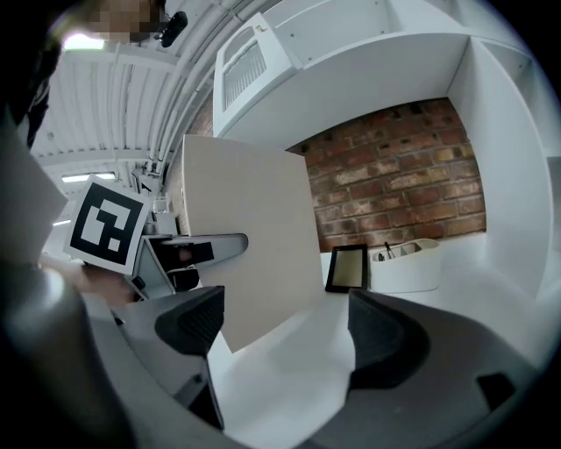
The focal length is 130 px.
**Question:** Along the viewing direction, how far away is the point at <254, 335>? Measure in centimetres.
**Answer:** Somewhere near 18.6 centimetres.

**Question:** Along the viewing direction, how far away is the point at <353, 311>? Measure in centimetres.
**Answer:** Somewhere near 7.1 centimetres.

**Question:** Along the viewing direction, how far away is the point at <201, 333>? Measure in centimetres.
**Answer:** Somewhere near 5.1 centimetres.

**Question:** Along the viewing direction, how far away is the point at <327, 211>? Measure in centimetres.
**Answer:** Somewhere near 50.0 centimetres.

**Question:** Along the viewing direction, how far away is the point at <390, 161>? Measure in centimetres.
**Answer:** Somewhere near 34.1 centimetres.

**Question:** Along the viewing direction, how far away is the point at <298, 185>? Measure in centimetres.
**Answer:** Somewhere near 24.9 centimetres.

